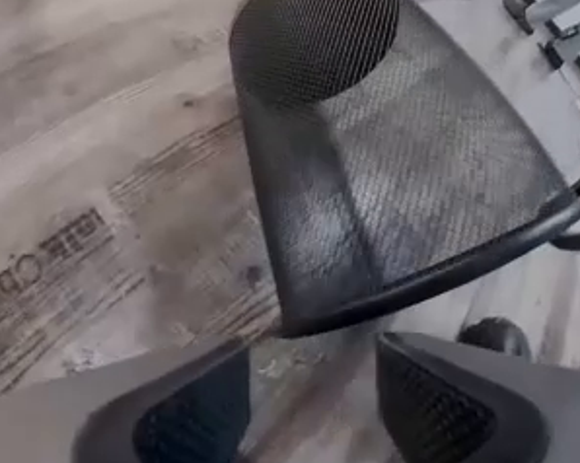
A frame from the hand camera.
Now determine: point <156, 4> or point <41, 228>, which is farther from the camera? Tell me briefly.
Between point <41, 228> and point <156, 4>, the one that lies farther from the camera is point <156, 4>.
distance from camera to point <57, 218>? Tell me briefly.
The distance between the lens and point <57, 218> is 23.0 centimetres.
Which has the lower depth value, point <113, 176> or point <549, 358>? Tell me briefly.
Of the two, point <113, 176> and point <549, 358>, the one nearest the camera is point <113, 176>.
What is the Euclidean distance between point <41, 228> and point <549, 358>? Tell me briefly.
The 3D distance between point <41, 228> and point <549, 358> comes to 76.6 centimetres.
